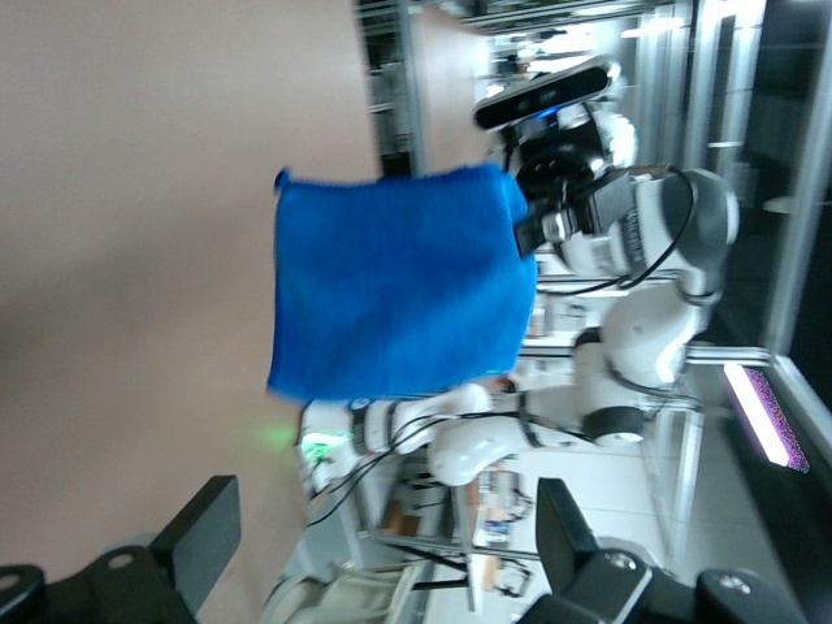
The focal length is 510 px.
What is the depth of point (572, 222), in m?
0.386
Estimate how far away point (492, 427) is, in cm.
101.2
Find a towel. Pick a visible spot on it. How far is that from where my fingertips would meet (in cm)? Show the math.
Where the fingertips would meet: pixel (388, 508), depth ≈ 16.4 cm
Towel: pixel (406, 289), depth ≈ 35.1 cm
Ahead = object depth - fingertip depth = 35.1 - 16.4 = 18.7 cm
Right of the fingertips ≈ 0.1 cm
Down from the fingertips ≈ -8.2 cm
Total distance = √(ahead² + right² + down²) = √(18.7² + 0.1² + (-8.2)²) = 20.4 cm
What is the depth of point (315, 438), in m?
1.093
